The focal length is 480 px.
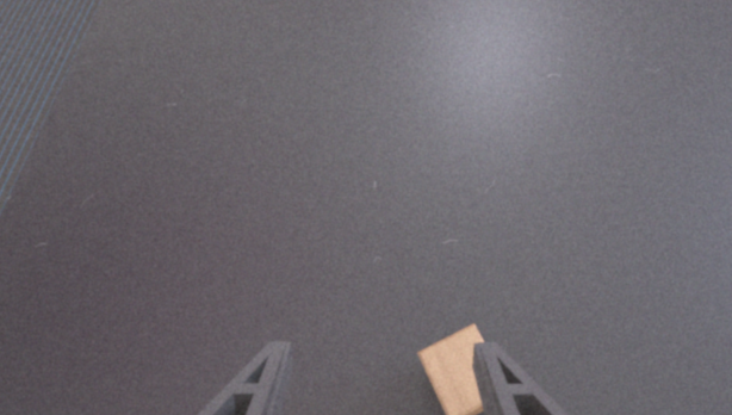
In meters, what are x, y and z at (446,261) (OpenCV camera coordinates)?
(0.048, 0.032, 0.284)

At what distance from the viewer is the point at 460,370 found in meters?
0.22

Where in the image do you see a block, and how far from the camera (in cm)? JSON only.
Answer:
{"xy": [454, 373], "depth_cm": 21.6}

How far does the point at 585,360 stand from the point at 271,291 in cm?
18.2

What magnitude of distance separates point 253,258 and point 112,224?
0.12m

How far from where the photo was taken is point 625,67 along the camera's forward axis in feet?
1.02

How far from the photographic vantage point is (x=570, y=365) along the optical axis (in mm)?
247

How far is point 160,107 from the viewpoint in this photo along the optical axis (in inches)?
15.42

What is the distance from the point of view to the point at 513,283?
0.887 ft

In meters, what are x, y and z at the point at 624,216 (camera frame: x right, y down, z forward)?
(0.148, 0.005, 0.271)

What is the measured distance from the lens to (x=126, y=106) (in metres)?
0.40

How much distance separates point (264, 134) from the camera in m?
0.36

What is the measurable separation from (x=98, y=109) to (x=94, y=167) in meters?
0.06

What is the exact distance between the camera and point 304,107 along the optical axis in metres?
0.36

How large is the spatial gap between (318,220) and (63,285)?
0.18 m
